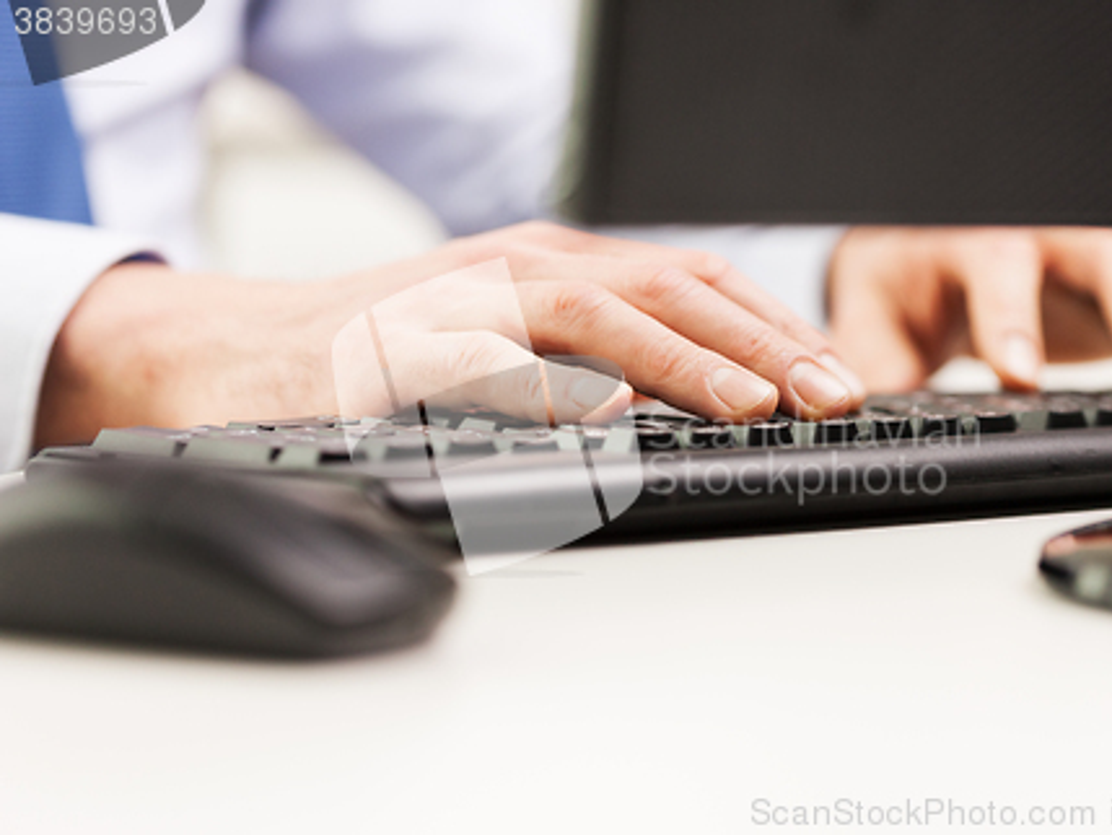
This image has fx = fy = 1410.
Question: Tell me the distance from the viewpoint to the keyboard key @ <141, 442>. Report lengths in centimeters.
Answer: 29.5 cm.

